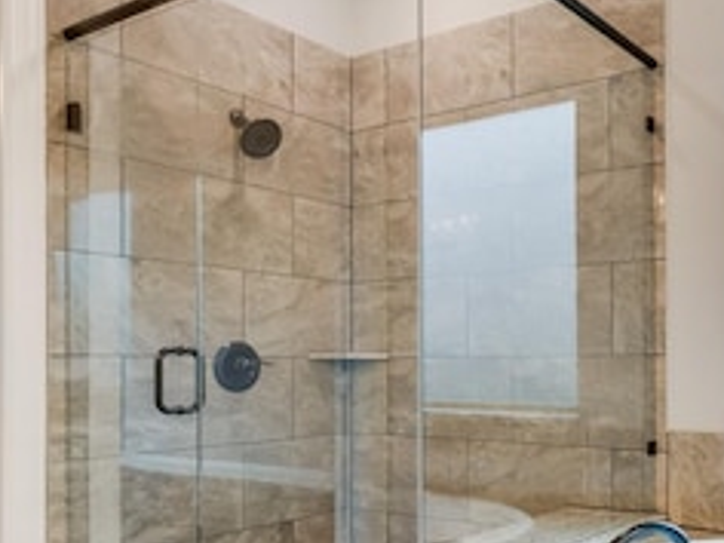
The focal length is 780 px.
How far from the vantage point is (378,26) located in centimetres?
272

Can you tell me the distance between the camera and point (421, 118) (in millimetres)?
2340

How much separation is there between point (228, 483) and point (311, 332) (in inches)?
21.7

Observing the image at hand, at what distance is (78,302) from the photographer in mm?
2509

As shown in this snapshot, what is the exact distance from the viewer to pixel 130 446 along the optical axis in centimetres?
251

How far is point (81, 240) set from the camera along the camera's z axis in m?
2.53

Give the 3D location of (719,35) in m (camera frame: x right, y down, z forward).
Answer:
(1.04, -0.70, 2.18)

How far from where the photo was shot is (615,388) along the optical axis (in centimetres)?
227

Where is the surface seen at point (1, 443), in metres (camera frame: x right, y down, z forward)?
(-0.86, 0.46, 2.34)

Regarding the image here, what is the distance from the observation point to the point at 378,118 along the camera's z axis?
277 cm

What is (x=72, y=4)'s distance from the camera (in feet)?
8.54

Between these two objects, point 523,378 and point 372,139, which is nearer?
point 523,378

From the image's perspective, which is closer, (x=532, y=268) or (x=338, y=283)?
(x=532, y=268)

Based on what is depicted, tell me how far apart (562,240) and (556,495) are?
789mm

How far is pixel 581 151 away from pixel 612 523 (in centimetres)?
113

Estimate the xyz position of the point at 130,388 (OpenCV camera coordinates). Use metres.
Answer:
(-0.62, 0.36, 2.54)

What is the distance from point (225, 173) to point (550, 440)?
4.30ft

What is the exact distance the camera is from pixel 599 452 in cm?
226

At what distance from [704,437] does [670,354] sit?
0.27 metres

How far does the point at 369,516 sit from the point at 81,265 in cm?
110
